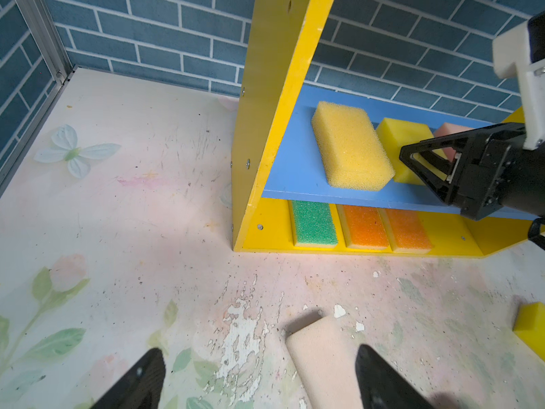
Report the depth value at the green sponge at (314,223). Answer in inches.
about 14.9 inches

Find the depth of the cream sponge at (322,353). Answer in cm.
about 30.4 centimetres

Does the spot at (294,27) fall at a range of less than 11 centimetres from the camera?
no

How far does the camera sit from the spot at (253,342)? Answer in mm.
about 288 millimetres

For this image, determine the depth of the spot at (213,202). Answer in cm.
about 38.5 centimetres

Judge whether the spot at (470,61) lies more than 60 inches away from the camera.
no

